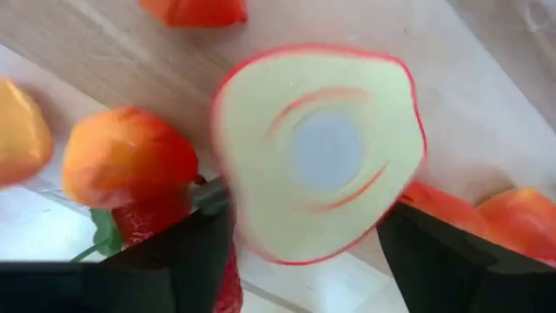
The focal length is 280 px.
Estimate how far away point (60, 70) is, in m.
0.08
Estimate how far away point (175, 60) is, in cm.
8.3
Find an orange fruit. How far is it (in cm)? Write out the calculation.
Location: (130, 159)
Edge pixels: (111, 110), (138, 201)
Apparent size = sqrt((138 - 111)^2 + (201 - 110)^2) = 95 px
Actual size ≈ 2.8 cm
Distance from the camera = focal length * actual size / apparent size = 280 * 2.8 / 95 = 8.3 cm
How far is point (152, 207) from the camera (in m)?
0.09
